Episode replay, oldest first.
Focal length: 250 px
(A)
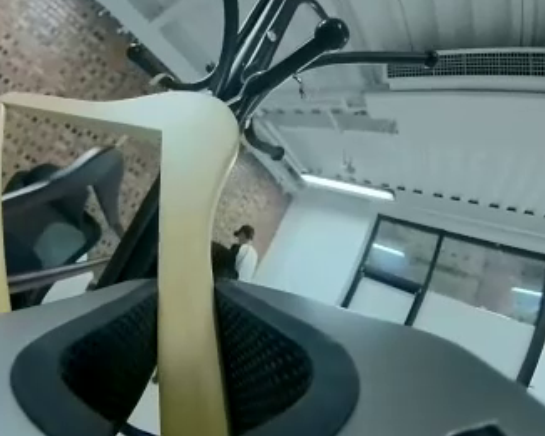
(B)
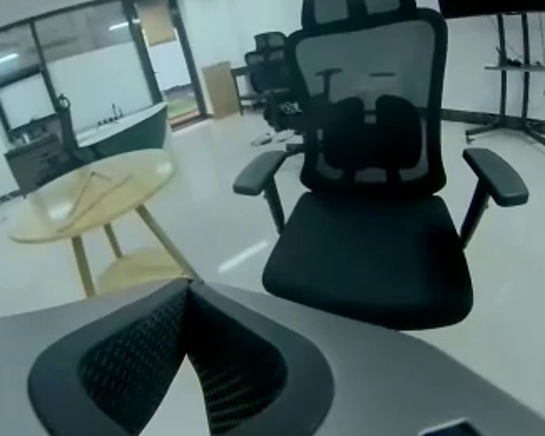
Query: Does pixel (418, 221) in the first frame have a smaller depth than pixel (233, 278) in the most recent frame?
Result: No.
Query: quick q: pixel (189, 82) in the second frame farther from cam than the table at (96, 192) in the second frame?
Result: Yes.
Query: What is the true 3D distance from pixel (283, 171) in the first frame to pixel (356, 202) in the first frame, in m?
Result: Approx. 1.8m.
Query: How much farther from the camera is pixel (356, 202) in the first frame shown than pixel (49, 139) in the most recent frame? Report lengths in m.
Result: 2.9m.
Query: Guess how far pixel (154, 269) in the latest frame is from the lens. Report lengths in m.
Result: Approx. 1.4m.
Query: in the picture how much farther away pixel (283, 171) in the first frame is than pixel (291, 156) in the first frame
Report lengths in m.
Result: Approx. 0.8m.
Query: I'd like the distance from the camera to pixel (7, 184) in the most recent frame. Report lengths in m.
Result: Approx. 3.4m.
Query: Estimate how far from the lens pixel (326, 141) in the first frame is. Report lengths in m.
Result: Approx. 4.5m.
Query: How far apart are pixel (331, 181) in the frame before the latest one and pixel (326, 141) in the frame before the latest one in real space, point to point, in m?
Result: Approx. 0.7m.
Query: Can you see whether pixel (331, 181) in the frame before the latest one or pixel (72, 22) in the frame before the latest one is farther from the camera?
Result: Pixel (331, 181) in the frame before the latest one.
